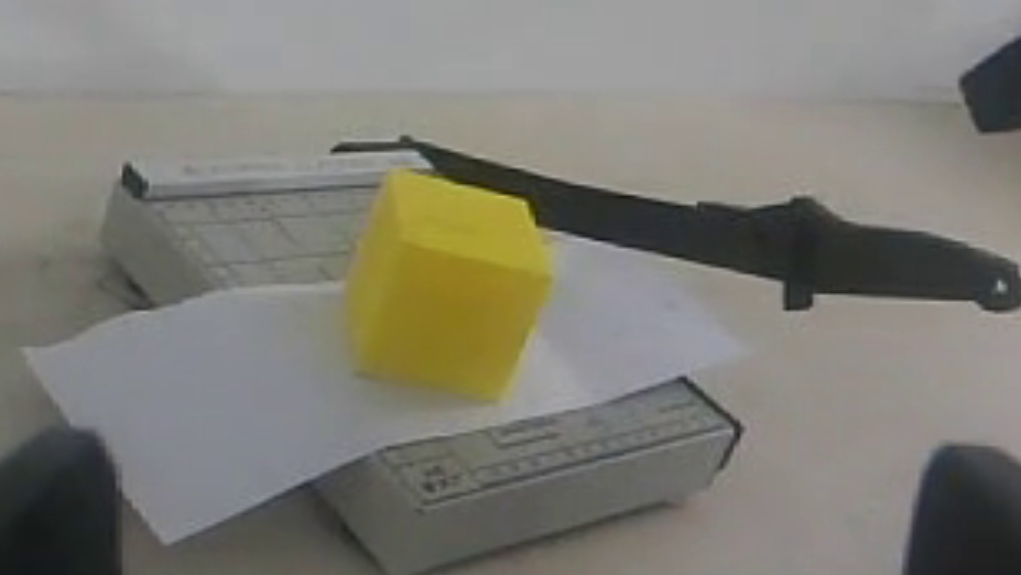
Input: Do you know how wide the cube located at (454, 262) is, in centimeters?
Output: 8 cm
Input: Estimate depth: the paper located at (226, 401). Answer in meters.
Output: 0.57 m
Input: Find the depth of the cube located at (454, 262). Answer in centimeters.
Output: 59 cm
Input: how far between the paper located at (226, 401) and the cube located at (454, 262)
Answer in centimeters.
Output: 10 cm
